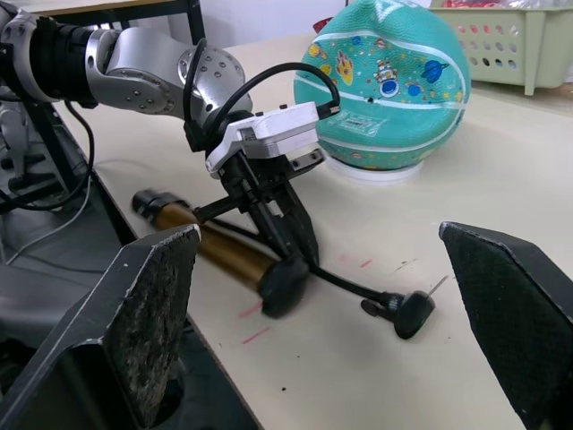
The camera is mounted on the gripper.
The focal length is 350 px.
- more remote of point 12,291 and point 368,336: Point 12,291.
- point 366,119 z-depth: 34 centimeters.
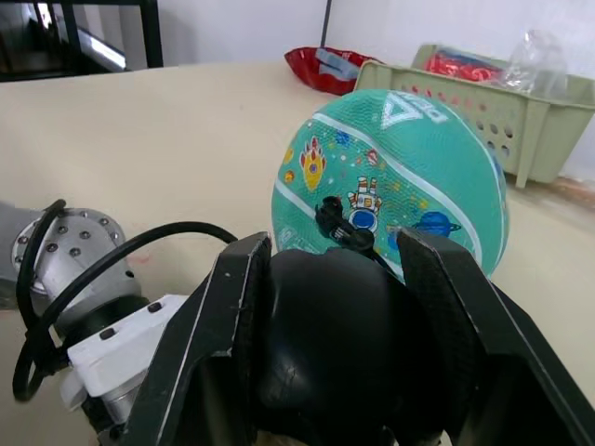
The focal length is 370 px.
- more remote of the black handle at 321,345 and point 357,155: Point 357,155.
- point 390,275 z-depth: 8 centimeters.
